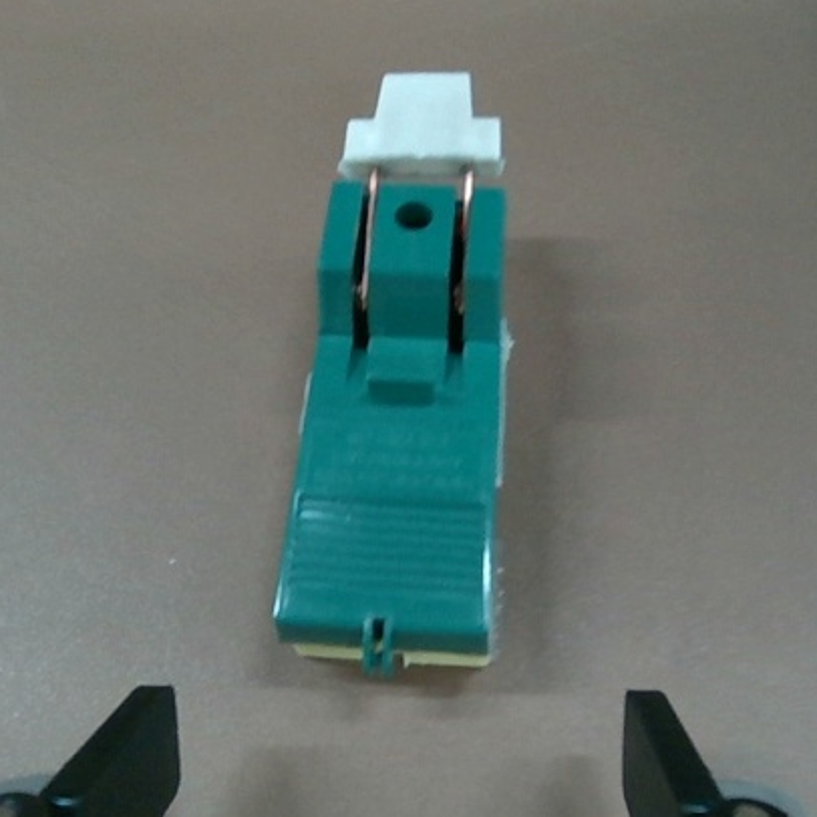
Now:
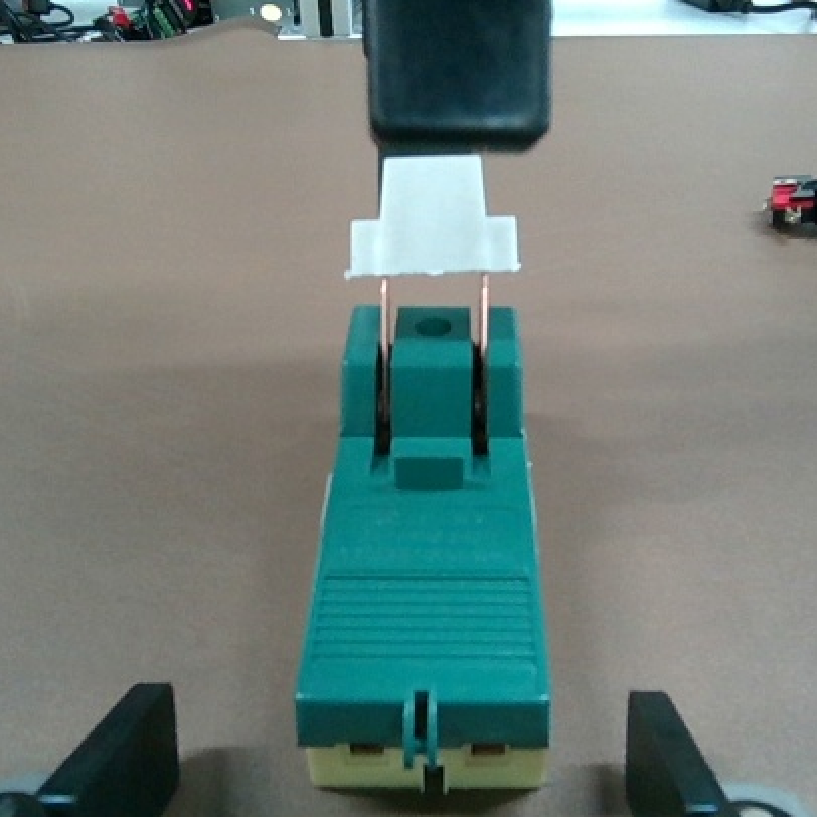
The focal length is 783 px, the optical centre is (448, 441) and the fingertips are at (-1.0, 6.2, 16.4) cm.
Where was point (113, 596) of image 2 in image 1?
[118, 466]
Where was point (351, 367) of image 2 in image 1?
[328, 270]
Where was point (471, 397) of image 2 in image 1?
[449, 295]
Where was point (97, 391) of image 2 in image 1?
[86, 217]
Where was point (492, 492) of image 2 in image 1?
[461, 407]
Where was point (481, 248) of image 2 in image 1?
[467, 141]
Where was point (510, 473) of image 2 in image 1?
[481, 383]
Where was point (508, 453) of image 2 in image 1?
[482, 359]
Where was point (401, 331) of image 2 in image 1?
[382, 218]
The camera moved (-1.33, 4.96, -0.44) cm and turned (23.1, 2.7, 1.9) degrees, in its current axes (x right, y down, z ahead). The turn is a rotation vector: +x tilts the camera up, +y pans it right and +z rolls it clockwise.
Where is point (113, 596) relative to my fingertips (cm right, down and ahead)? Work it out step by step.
Same point in image 1: (118, 466)
Lens distortion: small
With the camera's turn undone = (118, 466) rotated by (-23.1, -2.7, -1.9) degrees = (42, 823)
Shift in y = 823 - 596 = 227 px
Pixels from centre = 823 - 441 = 382 px
Depth = (focal length · move down - pixels from centre · move ahead) / shift = (783 · 4.96 - 382 · (-0.44)) / 227 = (3883.68 - (-168.08)) / 227 = 4051.76 / 227 = 17.8 cm
Right of the camera = (x - centre x) · depth / focal length = (113 - 448) · 17.8 / 783 = -7.6 cm
Down from the camera = (y - centre y) · depth / focal length = (596 - 441) · 17.8 / 783 = 3.5 cm
Offset = (right, down, depth) - fingertips = (-7.6, 3.5, 17.8) - (-1.0, 6.2, 16.4) = (-6.6, -2.7, 1.4) cm
Would the fingertips close on that exact spot? no
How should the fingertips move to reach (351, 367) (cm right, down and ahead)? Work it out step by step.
Same point in image 1: (328, 270)
Lens distortion: small
With the camera's turn undone = (328, 270) rotated by (-23.1, -2.7, -1.9) degrees = (290, 595)
Shift in y = 595 - 367 = 228 px
Pixels from centre = 595 - 441 = 154 px
Depth = (focal length · move down - pixels from centre · move ahead) / shift = (783 · 4.96 - 154 · (-0.44)) / 228 = (3883.68 - (-67.76)) / 228 = 3951.44 / 228 = 17.3 cm
Right of the camera = (x - centre x) · depth / focal length = (351 - 448) · 17.3 / 783 = -2.1 cm
Down from the camera = (y - centre y) · depth / focal length = (367 - 441) · 17.3 / 783 = -1.6 cm
Offset = (right, down, depth) - fingertips = (-2.1, -1.6, 17.3) - (-1.0, 6.2, 16.4) = (-1.1, -7.8, 0.9) cm
Would the fingertips close on that exact spot? no
